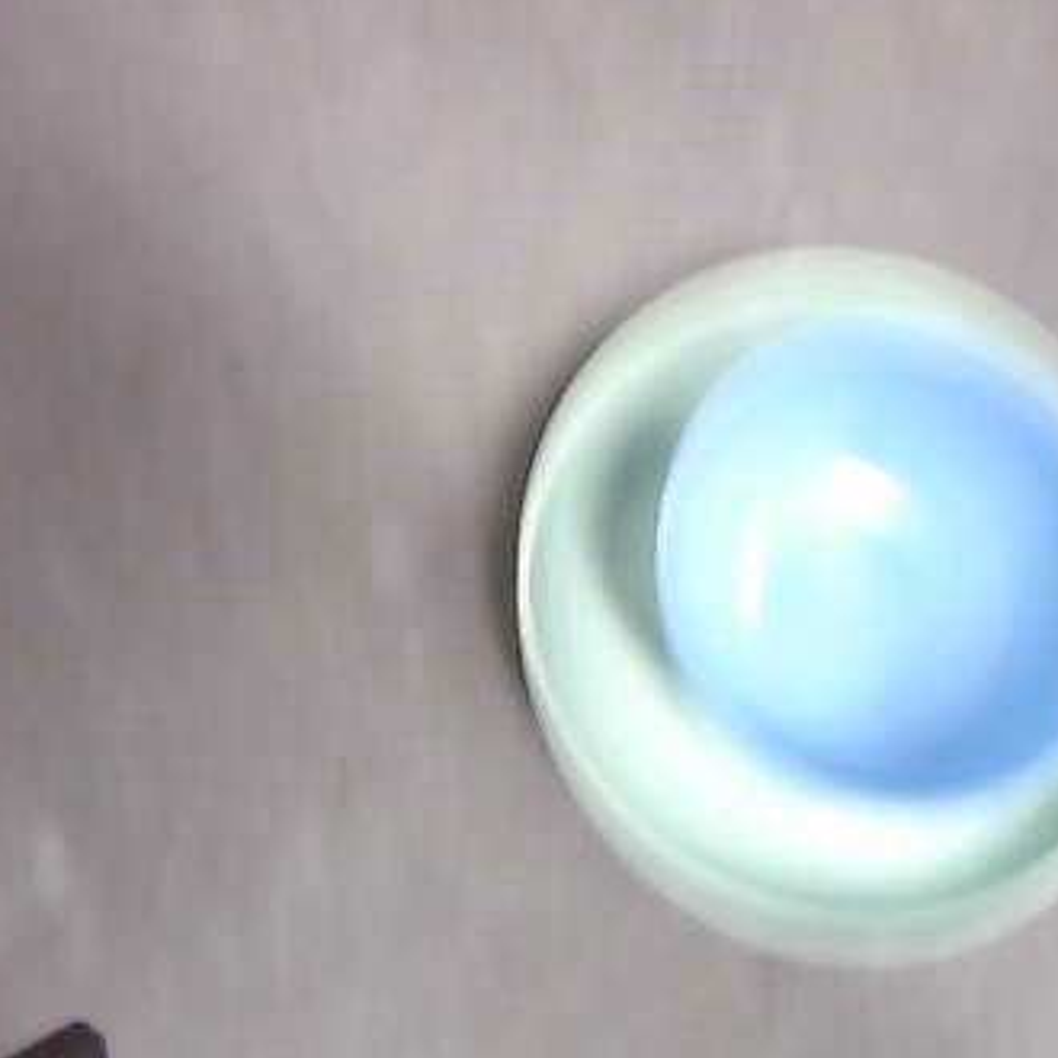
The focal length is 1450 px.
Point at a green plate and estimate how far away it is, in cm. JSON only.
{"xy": [803, 867], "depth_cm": 42.9}
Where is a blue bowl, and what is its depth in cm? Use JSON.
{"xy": [896, 546], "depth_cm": 45.7}
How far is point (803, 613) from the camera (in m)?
0.450
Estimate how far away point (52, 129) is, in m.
0.443
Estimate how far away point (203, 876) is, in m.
0.407
